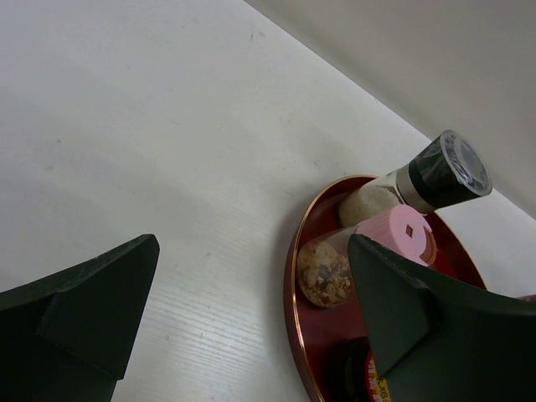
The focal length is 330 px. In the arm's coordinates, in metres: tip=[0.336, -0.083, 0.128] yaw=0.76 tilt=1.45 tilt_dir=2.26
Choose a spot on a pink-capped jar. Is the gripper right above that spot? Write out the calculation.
Pink-capped jar: pixel (399, 228)
Where the gripper would land: (171, 301)
Gap right in the image ≈ 0.114 m
Gap up in the image ≈ 0.038 m
Image right, in the arm's axes = (cos(yaw), sin(yaw)) = (cos(0.76), sin(0.76)) = (0.725, 0.689)
Image up, in the arm's axes = (-sin(yaw), cos(yaw)) = (-0.689, 0.725)
Move = gap right × image right + gap up × image up = 0.114 × (0.725, 0.689) + 0.038 × (-0.689, 0.725) = (0.056, 0.106) m
Goal = tip + move = (0.336, -0.083) + (0.056, 0.106) = (0.392, 0.023) m
Distance to move = √(0.056² + 0.106²) = 0.120 m
Lined up (within 0.02 m)? 0.120 ≥ 0.02, so no
